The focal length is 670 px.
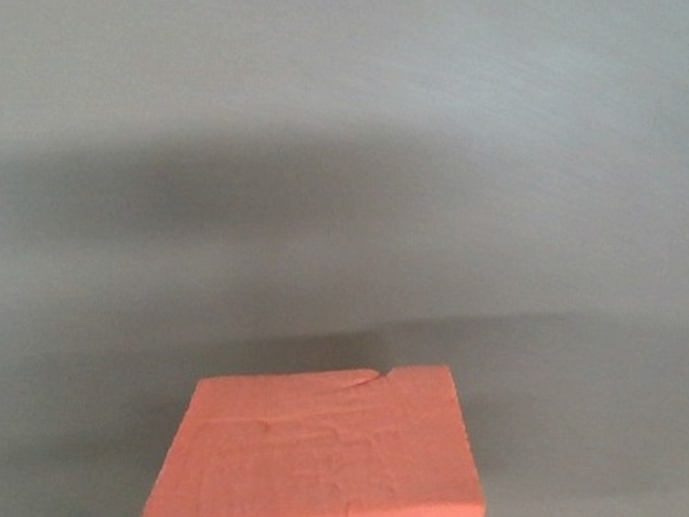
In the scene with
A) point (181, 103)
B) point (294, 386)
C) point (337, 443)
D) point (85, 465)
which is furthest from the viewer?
point (85, 465)

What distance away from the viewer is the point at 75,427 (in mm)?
222

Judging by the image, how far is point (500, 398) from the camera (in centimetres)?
21.3

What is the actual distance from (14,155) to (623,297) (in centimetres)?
19.0

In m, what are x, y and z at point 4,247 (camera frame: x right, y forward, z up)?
(-0.105, 0.212, 0.003)

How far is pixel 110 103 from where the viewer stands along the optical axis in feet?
0.665

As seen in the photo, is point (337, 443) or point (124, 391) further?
point (124, 391)

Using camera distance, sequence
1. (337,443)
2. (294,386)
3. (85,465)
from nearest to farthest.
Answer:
(337,443) < (294,386) < (85,465)

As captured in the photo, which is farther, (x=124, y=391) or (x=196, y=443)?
(x=124, y=391)

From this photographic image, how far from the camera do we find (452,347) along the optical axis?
211mm

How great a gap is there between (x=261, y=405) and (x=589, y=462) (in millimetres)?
124

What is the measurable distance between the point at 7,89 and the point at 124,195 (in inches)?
1.75

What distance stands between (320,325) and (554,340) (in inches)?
2.92

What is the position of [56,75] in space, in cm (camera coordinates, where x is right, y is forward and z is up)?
(-8.4, 20.2, 5.3)

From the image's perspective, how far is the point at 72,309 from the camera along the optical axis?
0.215 metres

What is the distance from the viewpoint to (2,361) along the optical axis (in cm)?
21.9

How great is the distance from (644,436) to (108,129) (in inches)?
7.64

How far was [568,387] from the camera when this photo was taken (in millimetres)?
211

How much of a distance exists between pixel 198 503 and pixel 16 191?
0.133 m

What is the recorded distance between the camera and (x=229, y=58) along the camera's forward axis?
199 mm

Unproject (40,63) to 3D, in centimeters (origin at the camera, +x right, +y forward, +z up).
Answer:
(-8.8, 20.2, 5.6)

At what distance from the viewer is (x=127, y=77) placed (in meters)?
0.201
